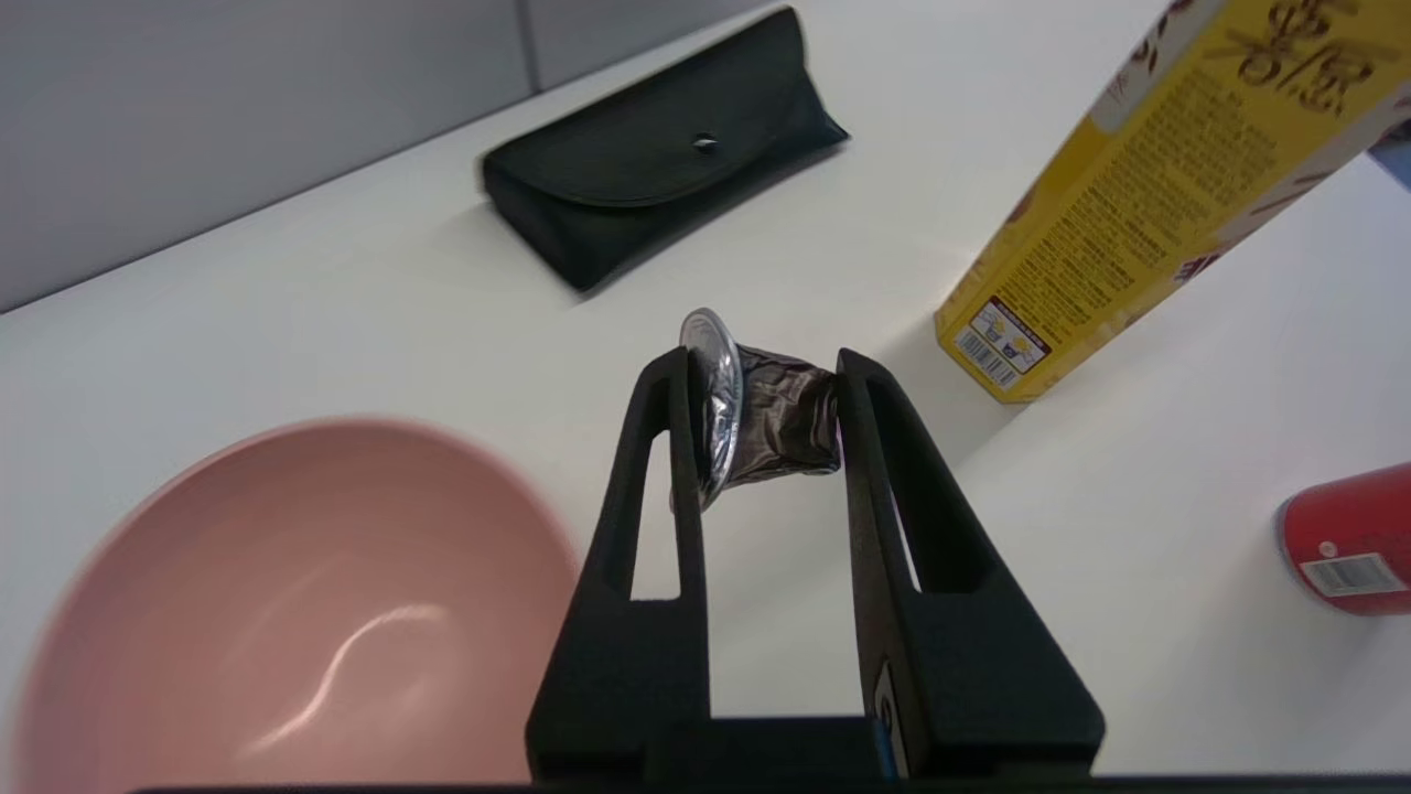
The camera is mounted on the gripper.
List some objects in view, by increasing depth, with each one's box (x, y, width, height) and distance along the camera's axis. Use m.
yellow snack box: [936, 0, 475, 403], 0.181 m
pink bowl: [13, 419, 562, 375], 0.255 m
red can: [1275, 463, 136, 152], 0.274 m

